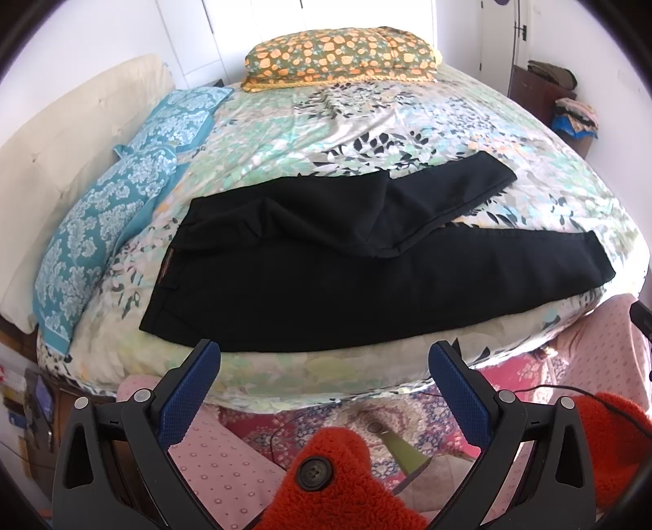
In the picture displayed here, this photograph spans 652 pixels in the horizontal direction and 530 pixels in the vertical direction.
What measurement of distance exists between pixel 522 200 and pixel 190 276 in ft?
2.303

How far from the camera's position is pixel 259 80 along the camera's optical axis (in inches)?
38.12

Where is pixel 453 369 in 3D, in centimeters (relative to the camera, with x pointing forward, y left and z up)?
(8.3, -5.1, -3.9)

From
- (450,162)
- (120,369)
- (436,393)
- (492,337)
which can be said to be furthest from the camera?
(436,393)

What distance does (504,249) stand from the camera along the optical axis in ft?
1.131

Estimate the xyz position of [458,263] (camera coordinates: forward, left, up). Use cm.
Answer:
(34.9, -20.9, 0.9)

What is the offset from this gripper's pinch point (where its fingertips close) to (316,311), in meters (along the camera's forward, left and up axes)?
(0.215, 0.008, -0.023)

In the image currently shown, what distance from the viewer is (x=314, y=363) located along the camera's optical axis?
309 mm

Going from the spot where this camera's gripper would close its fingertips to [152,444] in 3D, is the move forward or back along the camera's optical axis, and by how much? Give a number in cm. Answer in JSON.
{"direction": "back", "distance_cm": 8.7}

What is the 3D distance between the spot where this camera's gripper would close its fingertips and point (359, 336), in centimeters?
19.8

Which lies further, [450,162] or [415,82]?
[415,82]

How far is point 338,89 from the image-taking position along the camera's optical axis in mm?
905

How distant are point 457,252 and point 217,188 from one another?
571 mm

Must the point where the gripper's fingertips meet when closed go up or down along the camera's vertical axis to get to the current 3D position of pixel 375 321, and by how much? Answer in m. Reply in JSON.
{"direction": "down", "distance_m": 0.034}

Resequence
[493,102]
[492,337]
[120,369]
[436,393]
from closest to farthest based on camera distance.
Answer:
[492,337]
[120,369]
[436,393]
[493,102]

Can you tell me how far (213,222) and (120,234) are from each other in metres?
0.345

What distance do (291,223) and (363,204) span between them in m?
0.120

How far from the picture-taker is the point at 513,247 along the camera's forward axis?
34.3 cm

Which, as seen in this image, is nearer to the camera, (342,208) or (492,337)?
(492,337)

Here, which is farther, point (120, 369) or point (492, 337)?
point (120, 369)

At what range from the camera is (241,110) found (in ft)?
3.066

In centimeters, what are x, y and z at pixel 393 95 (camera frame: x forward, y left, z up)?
(78.5, -27.5, 68.0)

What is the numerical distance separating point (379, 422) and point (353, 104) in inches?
41.52

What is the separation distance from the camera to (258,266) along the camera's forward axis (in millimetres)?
404

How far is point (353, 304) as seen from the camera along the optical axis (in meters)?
0.342

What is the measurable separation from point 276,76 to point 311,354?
1.199 meters

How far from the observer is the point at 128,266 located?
48.4 centimetres
